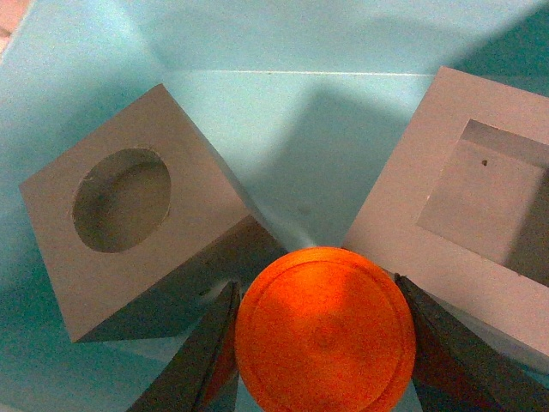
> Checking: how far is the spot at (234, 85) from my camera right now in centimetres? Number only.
26.1
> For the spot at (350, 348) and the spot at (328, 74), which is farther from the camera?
spot at (328, 74)
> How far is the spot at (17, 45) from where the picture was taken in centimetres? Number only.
18.1
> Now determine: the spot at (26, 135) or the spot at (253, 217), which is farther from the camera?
spot at (26, 135)
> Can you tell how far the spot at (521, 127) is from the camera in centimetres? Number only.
12.6
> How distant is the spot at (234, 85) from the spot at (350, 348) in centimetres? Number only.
22.3
